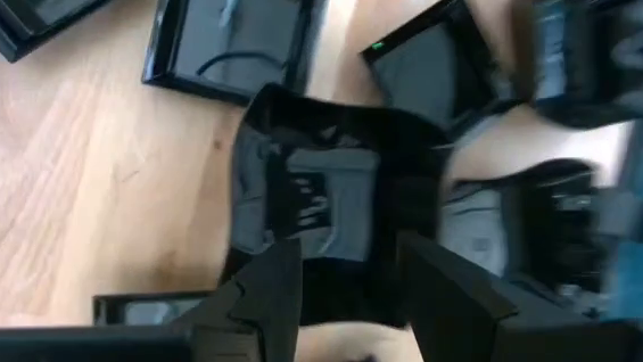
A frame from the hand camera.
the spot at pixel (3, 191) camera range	14.0 cm
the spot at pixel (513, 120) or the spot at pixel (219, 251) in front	The spot at pixel (219, 251)
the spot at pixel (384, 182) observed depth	16.0 cm
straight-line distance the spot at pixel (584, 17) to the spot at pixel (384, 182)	13.2 cm
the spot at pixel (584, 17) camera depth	18.2 cm
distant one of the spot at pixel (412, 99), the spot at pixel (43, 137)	The spot at pixel (412, 99)
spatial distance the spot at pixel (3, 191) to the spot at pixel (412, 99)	17.8 cm
